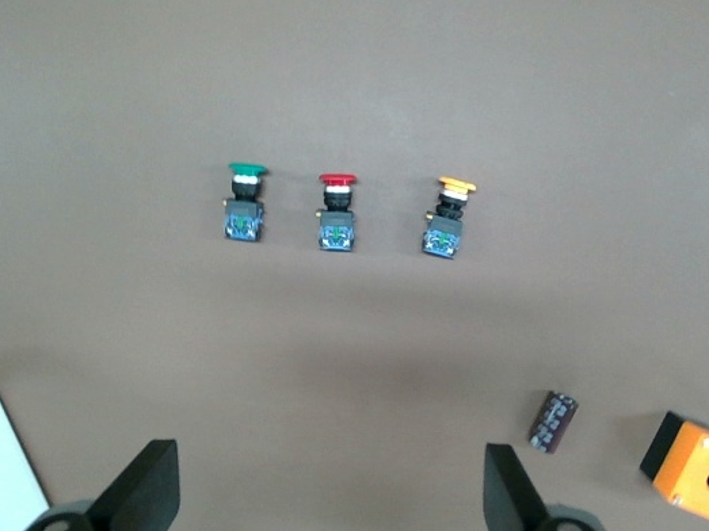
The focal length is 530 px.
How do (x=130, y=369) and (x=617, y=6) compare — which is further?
(x=130, y=369)

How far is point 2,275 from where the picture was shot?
1.953 ft

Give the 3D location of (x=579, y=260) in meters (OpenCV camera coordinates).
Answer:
(0.241, -0.005, 0.553)

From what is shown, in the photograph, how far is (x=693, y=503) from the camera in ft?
1.690

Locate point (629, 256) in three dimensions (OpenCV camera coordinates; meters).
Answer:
(0.294, -0.009, 0.549)

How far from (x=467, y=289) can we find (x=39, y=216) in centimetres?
47.5

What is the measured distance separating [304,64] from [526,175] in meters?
0.259

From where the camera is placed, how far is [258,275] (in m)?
0.577

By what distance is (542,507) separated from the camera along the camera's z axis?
0.114 metres

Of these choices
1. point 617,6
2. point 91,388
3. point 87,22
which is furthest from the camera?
point 91,388

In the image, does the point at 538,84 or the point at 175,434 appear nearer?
the point at 538,84

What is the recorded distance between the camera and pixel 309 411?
23.34 inches

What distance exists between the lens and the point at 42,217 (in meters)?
0.584

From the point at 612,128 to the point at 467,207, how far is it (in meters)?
0.170

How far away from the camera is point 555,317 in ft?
1.843

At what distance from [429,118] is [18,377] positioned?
54.7cm

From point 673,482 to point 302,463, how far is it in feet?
1.288

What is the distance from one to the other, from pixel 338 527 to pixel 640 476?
0.350 m

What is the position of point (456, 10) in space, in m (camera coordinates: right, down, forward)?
(0.104, -0.260, 0.529)

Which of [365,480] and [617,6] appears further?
[365,480]

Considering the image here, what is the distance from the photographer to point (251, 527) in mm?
615

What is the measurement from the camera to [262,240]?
57.2 cm

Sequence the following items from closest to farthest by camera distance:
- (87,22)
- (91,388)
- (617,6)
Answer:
(617,6) < (87,22) < (91,388)
